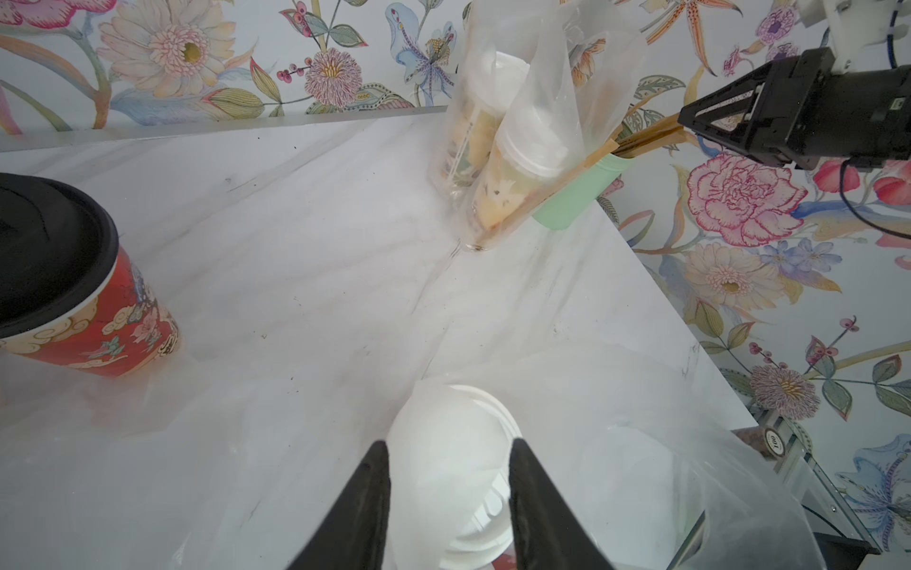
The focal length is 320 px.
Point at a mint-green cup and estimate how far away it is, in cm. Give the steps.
Location: (571, 200)
Edge pixels: (544, 225), (615, 156)
Size in pixels = √((615 - 544)² + (225 - 156)²) = 99 px
Physical size ≈ 14.5 cm
Distance = focal length × physical size / size in pixels = 320 × 14.5 / 99 = 46.9 cm
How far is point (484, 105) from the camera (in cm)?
35.8
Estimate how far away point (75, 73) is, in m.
0.350
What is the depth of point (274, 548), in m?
0.270
